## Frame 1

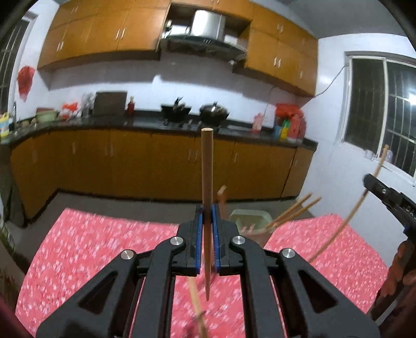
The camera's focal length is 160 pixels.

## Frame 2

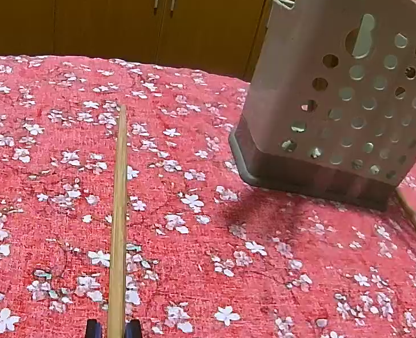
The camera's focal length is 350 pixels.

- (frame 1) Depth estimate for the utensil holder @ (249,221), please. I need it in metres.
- Depth: 0.3 metres.
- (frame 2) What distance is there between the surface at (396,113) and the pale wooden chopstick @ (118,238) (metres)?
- About 0.2 metres.
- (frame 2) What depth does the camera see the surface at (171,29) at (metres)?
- Its depth is about 1.3 metres.
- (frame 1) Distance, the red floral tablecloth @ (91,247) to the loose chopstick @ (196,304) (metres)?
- Roughly 0.3 metres in a straight line.
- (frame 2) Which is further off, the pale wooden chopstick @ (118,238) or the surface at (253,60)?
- The farther one is the surface at (253,60).
